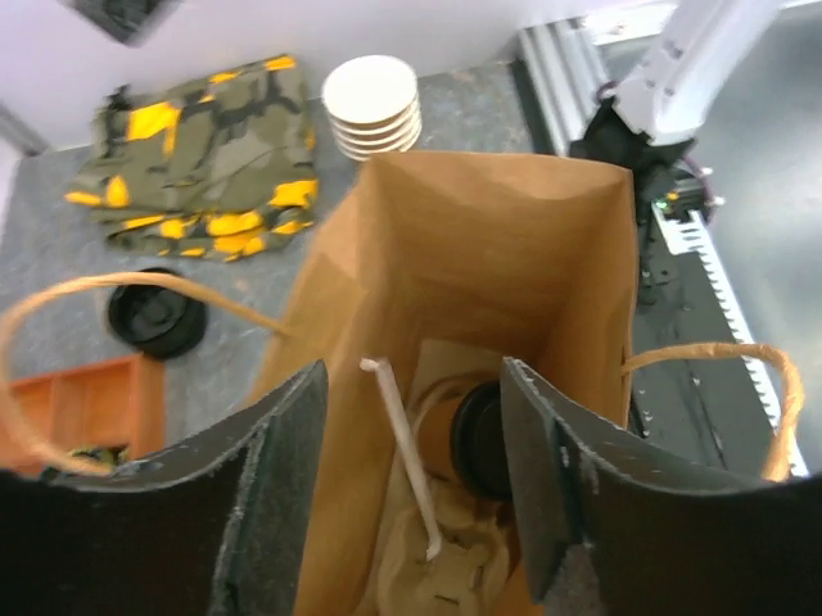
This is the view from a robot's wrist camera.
**would 30 centimeters of forward travel leave the gripper short of the brown paper bag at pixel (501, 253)**
No.

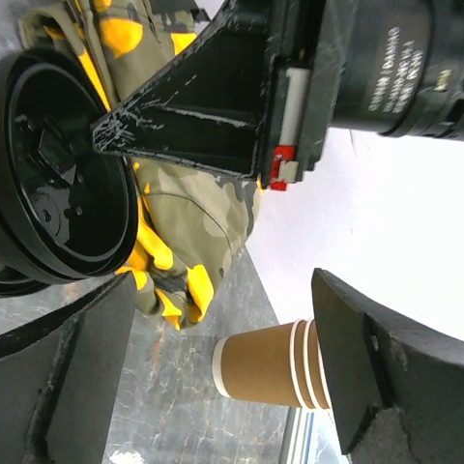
**would 11 centimeters of forward travel leave the gripper short of the camouflage cloth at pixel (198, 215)**
Yes.

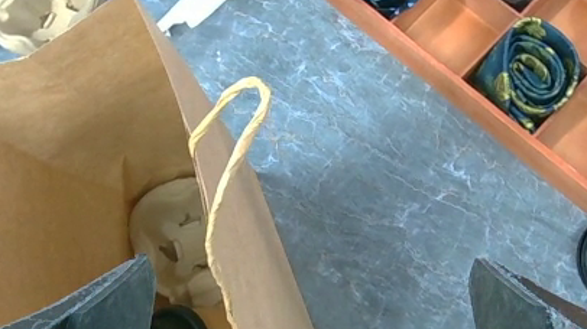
**would 9.2 centimeters of forward travel leave the gripper short of the brown paper bag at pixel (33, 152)**
Yes.

